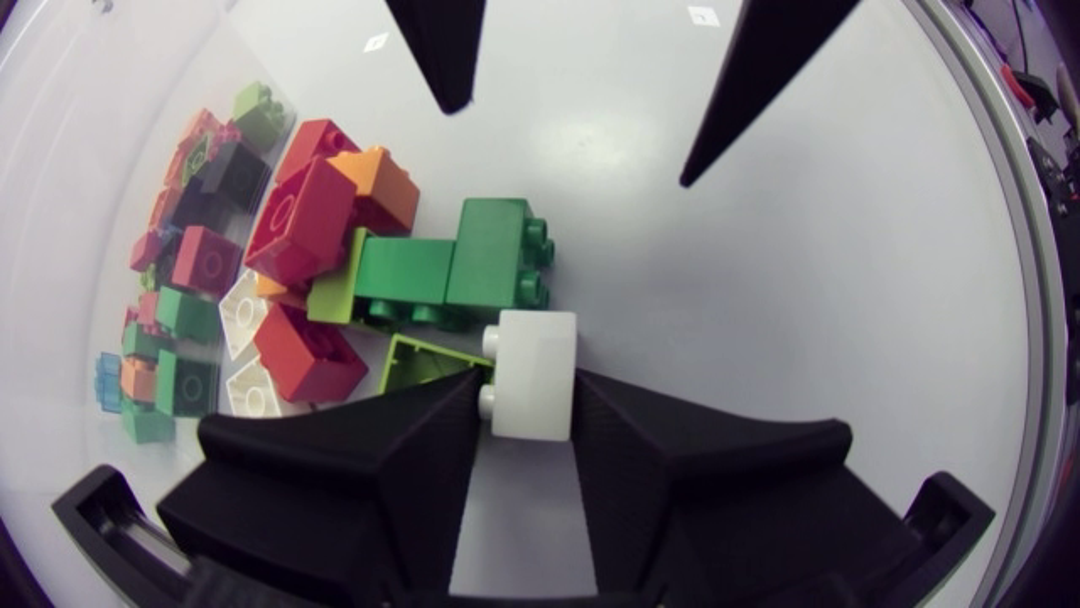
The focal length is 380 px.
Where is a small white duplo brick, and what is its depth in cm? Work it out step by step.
Position in the image: (527, 375)
Edges: (528, 440), (532, 310)
Apparent size = √((532 - 528)² + (440 - 310)²) = 130 px
Physical size ≈ 3.3 cm
Distance = focal length · physical size / apparent size = 380 · 3.3 / 130 = 9.6 cm
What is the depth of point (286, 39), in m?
0.245
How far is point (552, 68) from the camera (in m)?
0.159
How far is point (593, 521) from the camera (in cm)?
6.7
